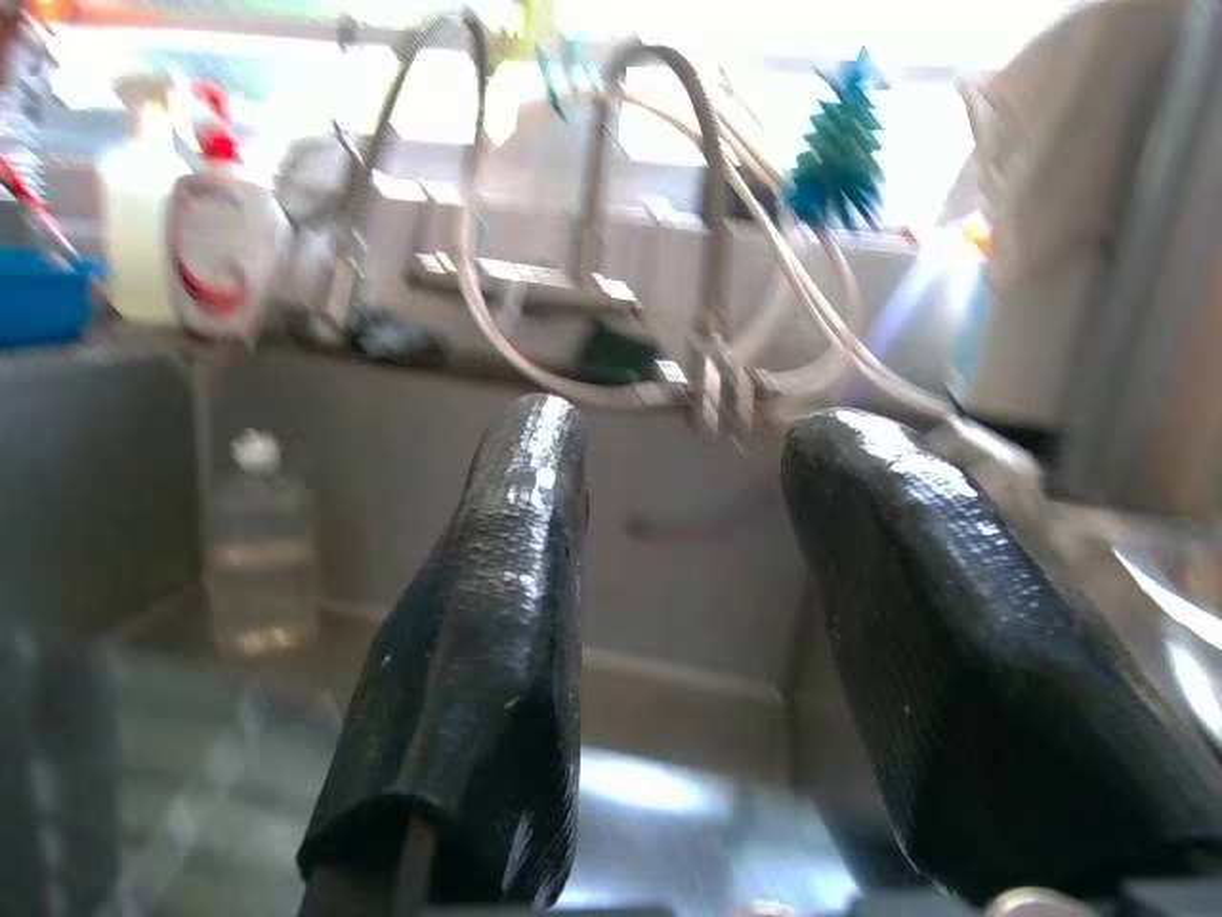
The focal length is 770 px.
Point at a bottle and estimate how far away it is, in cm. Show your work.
Pixel: (260, 553)
Edges: (254, 430), (265, 651)
Apparent size = sqrt((265 - 254)^2 + (651 - 430)^2) = 221 px
Actual size: about 17.5 cm
Depth = focal length * actual size / apparent size = 770 * 17.5 / 221 = 61.0 cm
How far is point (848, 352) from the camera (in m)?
0.446
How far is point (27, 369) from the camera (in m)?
0.487
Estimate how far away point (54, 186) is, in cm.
68.6
